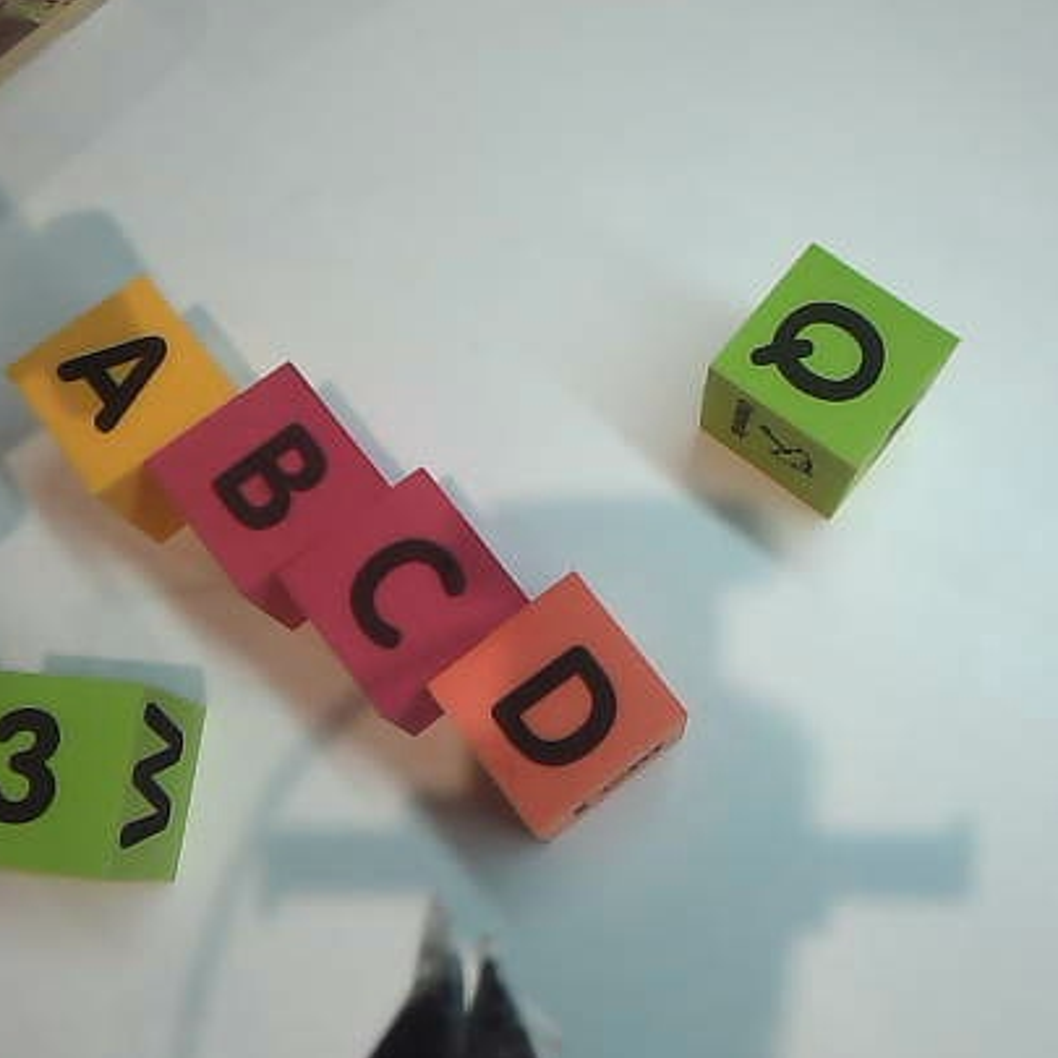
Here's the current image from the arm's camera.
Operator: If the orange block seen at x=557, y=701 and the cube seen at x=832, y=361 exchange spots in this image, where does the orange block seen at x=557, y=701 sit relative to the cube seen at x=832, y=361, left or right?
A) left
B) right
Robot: B)
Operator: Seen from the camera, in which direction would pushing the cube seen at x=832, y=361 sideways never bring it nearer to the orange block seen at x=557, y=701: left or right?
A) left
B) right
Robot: B)
